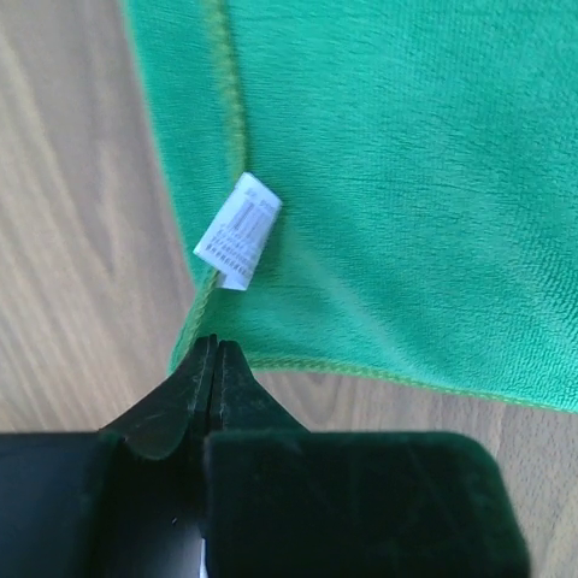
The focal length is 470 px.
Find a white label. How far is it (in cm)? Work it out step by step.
Location: (231, 243)
Edges: (219, 270), (270, 190)
Apparent size = √((270 − 219)² + (270 − 190)²) = 95 px
Actual size ≈ 2.7 cm
Depth = focal length × actual size / apparent size = 470 × 2.7 / 95 = 13.4 cm
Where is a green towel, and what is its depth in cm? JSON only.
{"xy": [432, 141], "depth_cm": 11.7}
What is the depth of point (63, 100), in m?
0.145
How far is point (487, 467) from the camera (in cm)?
3.3
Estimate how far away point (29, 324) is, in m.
0.215
